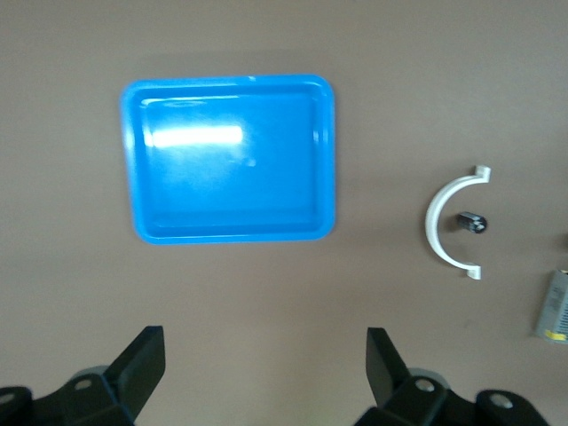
In the picture, would the white C-shaped clip at x=482, y=175 be moved right or left to get to the blue plastic tray at x=229, y=154?
left
With the gripper fingers opening to 6 in, is the blue plastic tray at x=229, y=154 too wide to fit between them? Yes or no?
Yes
